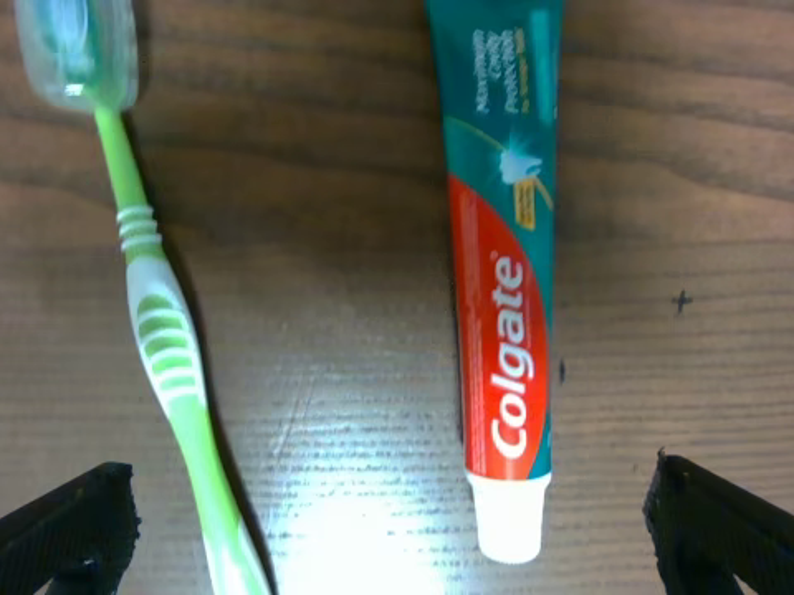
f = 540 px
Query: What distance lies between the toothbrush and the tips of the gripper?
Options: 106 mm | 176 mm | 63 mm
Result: 106 mm
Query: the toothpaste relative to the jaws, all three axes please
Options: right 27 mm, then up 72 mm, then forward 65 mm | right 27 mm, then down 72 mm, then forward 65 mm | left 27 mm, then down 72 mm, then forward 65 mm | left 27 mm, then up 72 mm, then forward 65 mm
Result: right 27 mm, then up 72 mm, then forward 65 mm
